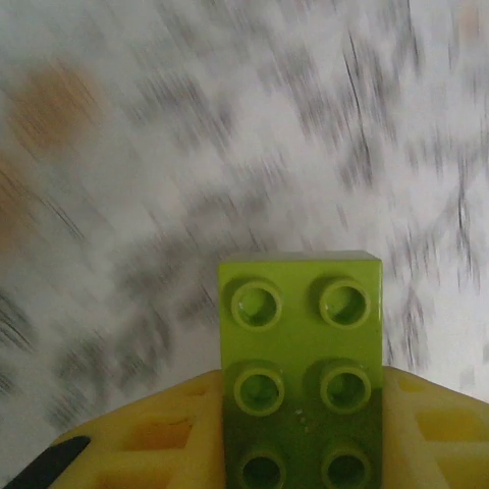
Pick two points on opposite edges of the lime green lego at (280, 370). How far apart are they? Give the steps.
True span: about 3.2 cm
Edge pixels: (223, 371), (382, 370)
Apparent span = sqrt((382 - 223)^2 + (371 - 370)^2) = 159 px
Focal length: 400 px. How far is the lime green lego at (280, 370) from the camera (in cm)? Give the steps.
Depth = focal length * true span / apparent span = 400 * 3.2 / 159 = 8.1 cm
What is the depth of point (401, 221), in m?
0.13
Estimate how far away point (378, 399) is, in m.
0.08
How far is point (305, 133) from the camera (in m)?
0.13
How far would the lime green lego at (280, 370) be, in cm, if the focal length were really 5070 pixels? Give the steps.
Depth = focal length * true span / apparent span = 5070 * 3.2 / 159 = 102.0 cm
